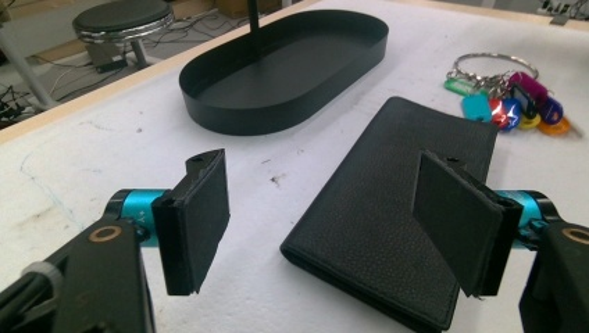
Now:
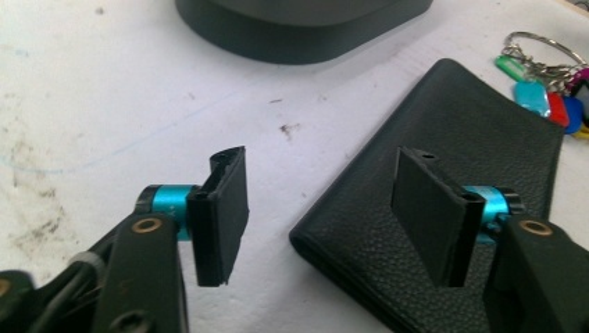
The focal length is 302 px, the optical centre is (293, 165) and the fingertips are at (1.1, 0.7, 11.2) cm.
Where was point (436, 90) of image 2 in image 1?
[389, 121]
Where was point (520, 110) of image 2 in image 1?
[458, 121]
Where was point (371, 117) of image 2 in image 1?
[340, 155]
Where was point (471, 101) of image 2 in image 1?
[419, 124]
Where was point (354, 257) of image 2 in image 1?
[343, 261]
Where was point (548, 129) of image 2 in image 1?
[483, 131]
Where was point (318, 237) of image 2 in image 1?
[305, 247]
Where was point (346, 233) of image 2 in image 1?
[330, 240]
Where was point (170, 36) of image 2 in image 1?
[186, 135]
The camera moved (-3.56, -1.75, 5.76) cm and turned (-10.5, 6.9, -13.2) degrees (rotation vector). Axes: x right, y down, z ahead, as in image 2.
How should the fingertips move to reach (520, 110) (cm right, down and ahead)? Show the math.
Match in image 1: (458, 121)
Lens distortion: small
With the camera's turn undone = (458, 121) rotated by (10.5, -6.9, 13.2) degrees = (430, 102)
Disparity in x = 430 − 520 = -90 px
Pixels from centre = 430 − 293 = 137 px
Depth = (focal length × move right − pixels from centre × move ahead) ÷ disparity = (302 × (-3.56) − 137 × 5.76) ÷ (-90) = (-1075.12 − 789.12) ÷ (-90) = -1864.24 ÷ (-90) = 20.7 cm
Right of the camera ≈ 15.7 cm
Down from the camera ≈ -3.8 cm
From the fingertips = (right, down, depth) − fingertips = (15.7, -3.8, 20.7) − (1.1, 0.7, 11.2) = (14.6, -4.5, 9.5) cm
If I closed now, would that point be between the fingertips? no
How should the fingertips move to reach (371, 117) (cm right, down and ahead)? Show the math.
Match in image 1: (340, 155)
Lens distortion: small
With the camera's turn undone = (340, 155) rotated by (10.5, -6.9, 13.2) degrees = (312, 107)
Disparity in x = 312 − 371 = -59 px
Pixels from centre = 312 − 293 = 19 px
Depth = (focal length × move right − pixels from centre × move ahead) ÷ disparity = (302 × (-3.56) − 19 × 5.76) ÷ (-59) = (-1075.12 − 109.44) ÷ (-59) = -1184.56 ÷ (-59) = 20.1 cm
Right of the camera = (x − centre x) × depth ÷ focal length = (371 − 293) × 20.1 ÷ 302 = 5.2 cm
Down from the camera = (y − centre y) × depth ÷ focal length = (117 − 165) × 20.1 ÷ 302 = -3.2 cm
From the fingertips = (right, down, depth) − fingertips = (5.2, -3.2, 20.1) − (1.1, 0.7, 11.2) = (4.1, -3.9, 8.9) cm
If I closed now, would that point be between the fingertips? no
